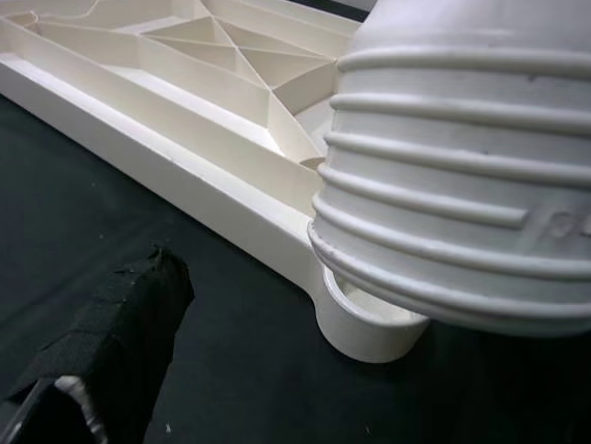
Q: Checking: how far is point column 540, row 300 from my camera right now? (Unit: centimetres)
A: approx. 6.2 centimetres
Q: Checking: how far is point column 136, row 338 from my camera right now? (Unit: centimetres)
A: approx. 7.2 centimetres
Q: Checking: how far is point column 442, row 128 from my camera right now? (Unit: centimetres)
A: approx. 6.4 centimetres
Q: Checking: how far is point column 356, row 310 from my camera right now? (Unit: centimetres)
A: approx. 16.4 centimetres
